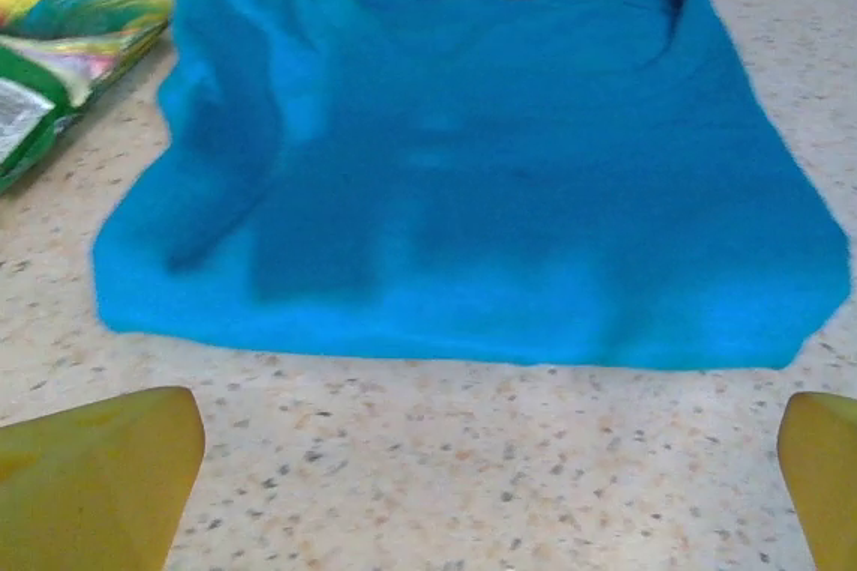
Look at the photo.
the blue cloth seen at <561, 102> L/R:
right
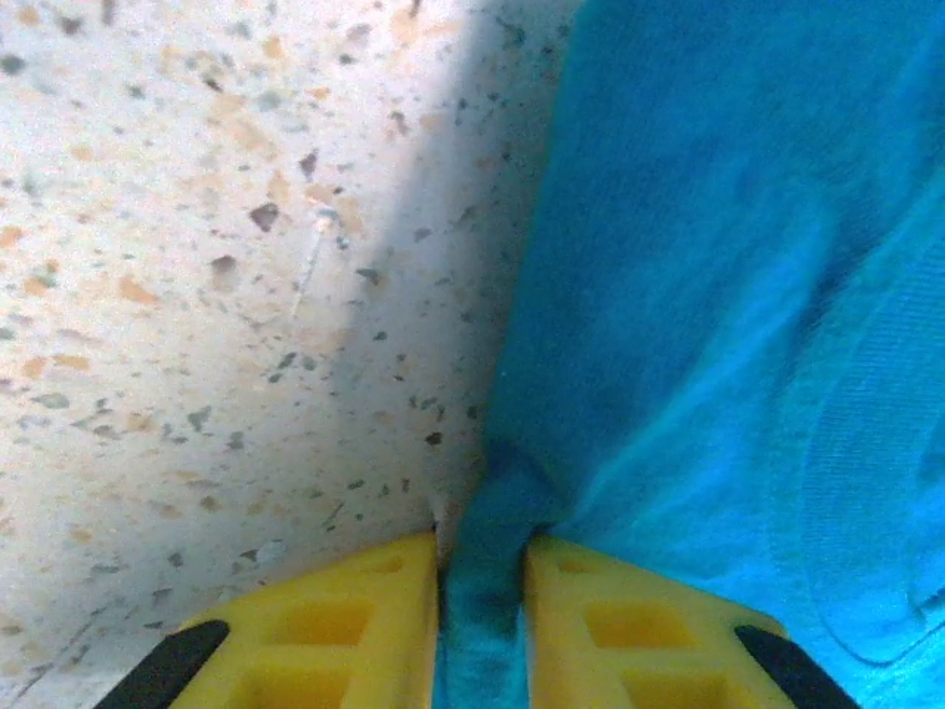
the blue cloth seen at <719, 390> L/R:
right
